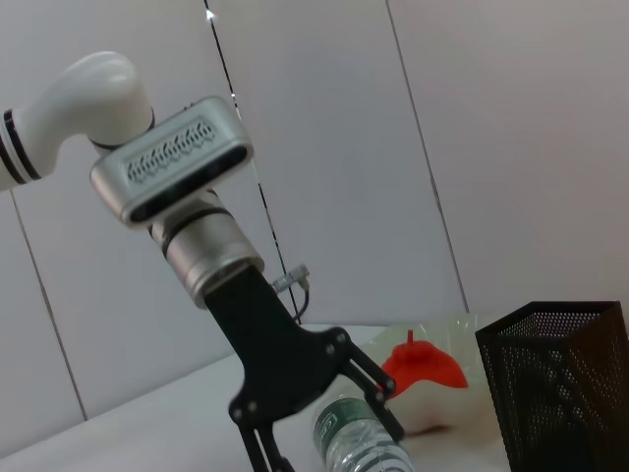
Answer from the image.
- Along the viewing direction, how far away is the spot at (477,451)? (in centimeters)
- 48.4 cm
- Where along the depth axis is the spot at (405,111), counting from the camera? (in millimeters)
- 807 mm
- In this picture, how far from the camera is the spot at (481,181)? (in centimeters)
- 74.6 cm
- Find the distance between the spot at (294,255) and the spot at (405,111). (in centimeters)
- 38.4 cm
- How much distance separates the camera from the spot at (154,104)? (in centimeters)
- 100.0 cm
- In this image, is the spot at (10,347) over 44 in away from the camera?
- no
